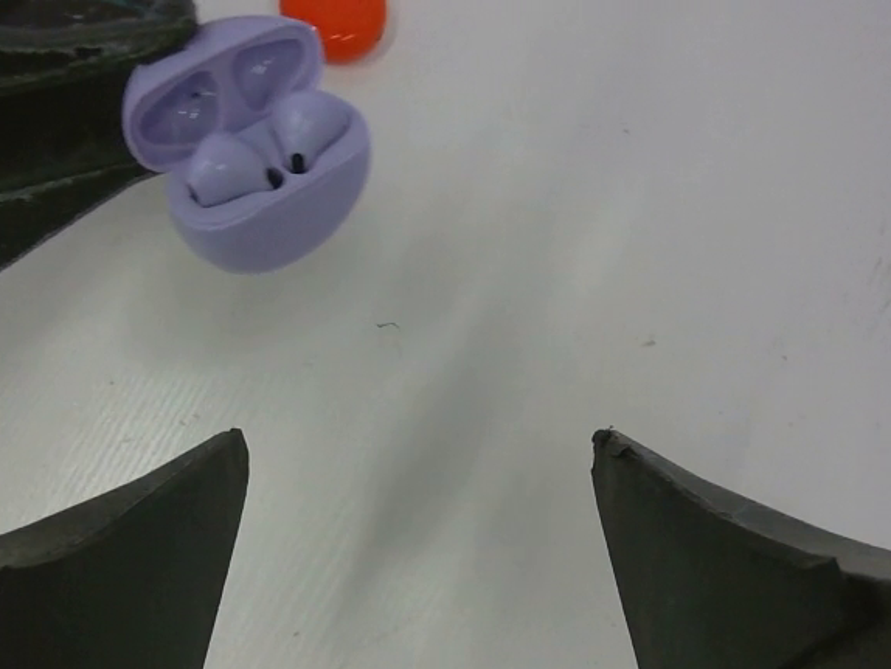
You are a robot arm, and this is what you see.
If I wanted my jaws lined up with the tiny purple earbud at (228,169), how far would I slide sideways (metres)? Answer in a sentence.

The left/right gap between the gripper fingers and the tiny purple earbud at (228,169) measures 0.038 m to the left.

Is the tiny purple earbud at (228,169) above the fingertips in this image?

Yes.

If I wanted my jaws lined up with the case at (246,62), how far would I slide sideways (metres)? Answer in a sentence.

The left/right gap between the gripper fingers and the case at (246,62) measures 0.036 m to the left.

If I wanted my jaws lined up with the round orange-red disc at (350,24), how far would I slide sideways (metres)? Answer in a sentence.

The left/right gap between the gripper fingers and the round orange-red disc at (350,24) measures 0.032 m to the left.

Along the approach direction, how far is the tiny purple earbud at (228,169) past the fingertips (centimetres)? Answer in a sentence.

Projected onto the approach axis, the distance from the fingertips to the tiny purple earbud at (228,169) comes to 2.8 cm.

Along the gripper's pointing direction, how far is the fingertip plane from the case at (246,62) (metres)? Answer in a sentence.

The forward distance from the fingertips along the approach axis to the case at (246,62) is 0.048 m.

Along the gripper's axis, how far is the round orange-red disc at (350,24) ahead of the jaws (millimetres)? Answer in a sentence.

Depth-wise, along the approach, the round orange-red disc at (350,24) lies in front of the fingers by 211 mm.

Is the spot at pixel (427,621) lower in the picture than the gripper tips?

Yes.

